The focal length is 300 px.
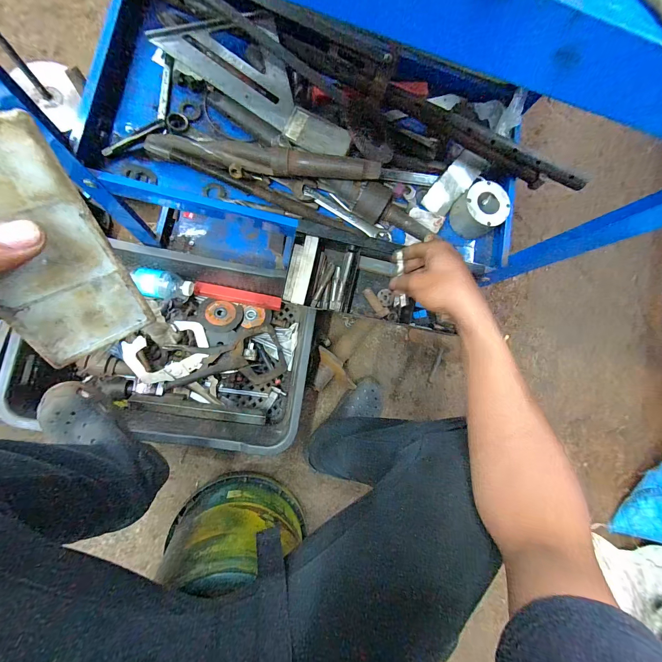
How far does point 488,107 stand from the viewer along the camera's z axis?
50.5 cm

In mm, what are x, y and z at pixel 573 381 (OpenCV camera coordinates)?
(779, 164, 969)

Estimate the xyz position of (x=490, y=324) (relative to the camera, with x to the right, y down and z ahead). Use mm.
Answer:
(164, -7, 311)

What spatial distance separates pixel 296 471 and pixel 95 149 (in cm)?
74.5

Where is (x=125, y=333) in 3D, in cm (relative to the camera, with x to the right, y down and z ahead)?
(-12.9, 0.1, 18.8)

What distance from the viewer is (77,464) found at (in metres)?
0.378

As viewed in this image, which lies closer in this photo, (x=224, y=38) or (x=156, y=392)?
(x=224, y=38)

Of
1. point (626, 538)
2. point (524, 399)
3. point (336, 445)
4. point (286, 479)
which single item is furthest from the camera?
point (626, 538)

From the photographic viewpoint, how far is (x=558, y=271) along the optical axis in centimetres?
94.8

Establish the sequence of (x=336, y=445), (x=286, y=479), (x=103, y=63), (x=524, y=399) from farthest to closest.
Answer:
(x=286, y=479), (x=336, y=445), (x=103, y=63), (x=524, y=399)

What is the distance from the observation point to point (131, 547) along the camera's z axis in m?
0.679

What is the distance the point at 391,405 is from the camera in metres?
0.843

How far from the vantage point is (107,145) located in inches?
16.67

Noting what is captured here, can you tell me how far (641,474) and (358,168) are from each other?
124.0 cm

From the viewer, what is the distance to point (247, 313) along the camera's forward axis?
749 millimetres

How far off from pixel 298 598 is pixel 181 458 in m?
0.506

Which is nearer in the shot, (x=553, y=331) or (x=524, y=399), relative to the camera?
(x=524, y=399)

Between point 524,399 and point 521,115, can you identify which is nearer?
point 524,399

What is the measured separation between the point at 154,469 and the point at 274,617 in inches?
13.08

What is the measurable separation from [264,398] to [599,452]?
3.451 ft

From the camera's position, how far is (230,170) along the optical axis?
41.1 centimetres

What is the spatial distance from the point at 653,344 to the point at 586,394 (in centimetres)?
31.2

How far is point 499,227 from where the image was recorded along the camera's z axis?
0.494m
